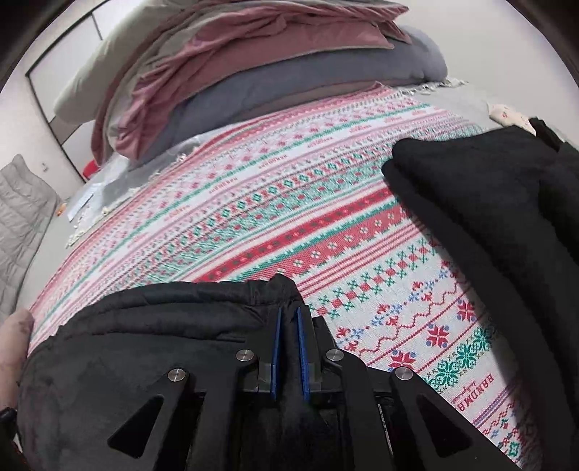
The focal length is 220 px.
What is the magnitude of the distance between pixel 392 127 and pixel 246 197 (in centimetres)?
23.7

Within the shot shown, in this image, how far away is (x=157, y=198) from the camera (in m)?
0.30

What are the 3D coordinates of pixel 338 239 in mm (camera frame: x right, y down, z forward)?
(38, -9, 173)

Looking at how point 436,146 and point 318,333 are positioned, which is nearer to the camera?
point 318,333

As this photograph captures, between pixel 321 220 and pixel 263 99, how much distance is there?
35.2cm

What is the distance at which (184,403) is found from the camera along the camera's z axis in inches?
2.11

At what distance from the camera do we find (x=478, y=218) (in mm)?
99

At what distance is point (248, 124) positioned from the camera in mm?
370

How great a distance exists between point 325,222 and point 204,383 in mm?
154

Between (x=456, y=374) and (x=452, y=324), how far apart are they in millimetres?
33

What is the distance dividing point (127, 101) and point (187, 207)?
312 millimetres

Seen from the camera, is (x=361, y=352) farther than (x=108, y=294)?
No

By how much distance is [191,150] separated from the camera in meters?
0.38

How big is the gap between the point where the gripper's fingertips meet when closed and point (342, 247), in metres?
0.07

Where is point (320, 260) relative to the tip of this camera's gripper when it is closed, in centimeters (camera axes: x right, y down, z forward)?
(2.1, -2.9, 3.5)

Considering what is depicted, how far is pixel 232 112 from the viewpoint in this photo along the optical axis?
15.08 inches

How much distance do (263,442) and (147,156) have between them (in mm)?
518

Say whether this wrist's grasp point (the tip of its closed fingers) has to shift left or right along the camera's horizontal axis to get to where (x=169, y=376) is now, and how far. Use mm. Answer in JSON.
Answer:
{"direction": "left", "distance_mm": 43}

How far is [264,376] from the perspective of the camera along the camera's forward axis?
67 millimetres

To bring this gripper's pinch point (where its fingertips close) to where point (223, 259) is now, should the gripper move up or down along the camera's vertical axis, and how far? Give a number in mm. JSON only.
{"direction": "up", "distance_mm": 29}

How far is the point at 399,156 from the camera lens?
0.17 m

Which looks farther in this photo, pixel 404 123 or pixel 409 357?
pixel 404 123

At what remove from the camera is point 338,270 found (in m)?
0.16

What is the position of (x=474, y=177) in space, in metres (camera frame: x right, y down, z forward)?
(0.124, -0.049, 0.106)

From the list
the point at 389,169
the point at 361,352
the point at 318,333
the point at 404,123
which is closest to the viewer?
the point at 318,333

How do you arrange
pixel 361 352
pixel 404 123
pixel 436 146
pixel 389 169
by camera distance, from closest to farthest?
pixel 361 352 < pixel 436 146 < pixel 389 169 < pixel 404 123

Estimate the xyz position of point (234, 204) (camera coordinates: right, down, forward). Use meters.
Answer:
(-0.059, -0.049, 0.227)
